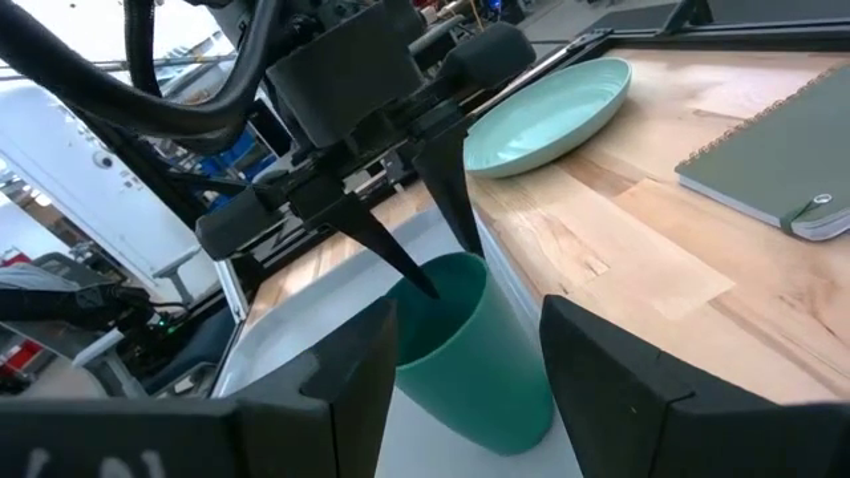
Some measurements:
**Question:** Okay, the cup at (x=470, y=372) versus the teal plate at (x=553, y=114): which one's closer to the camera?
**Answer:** The cup.

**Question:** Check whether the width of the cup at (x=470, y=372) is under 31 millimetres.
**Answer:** no

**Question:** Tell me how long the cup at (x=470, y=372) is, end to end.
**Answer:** Looks like 10.8 centimetres.

